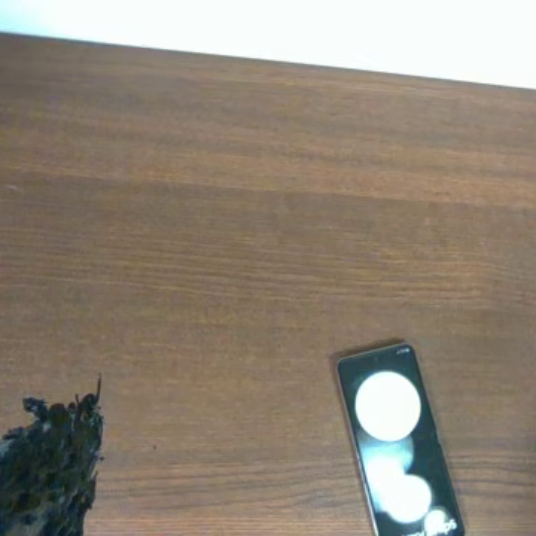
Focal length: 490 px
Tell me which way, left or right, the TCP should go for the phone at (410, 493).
right
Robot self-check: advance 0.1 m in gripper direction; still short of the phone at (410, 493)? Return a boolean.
True
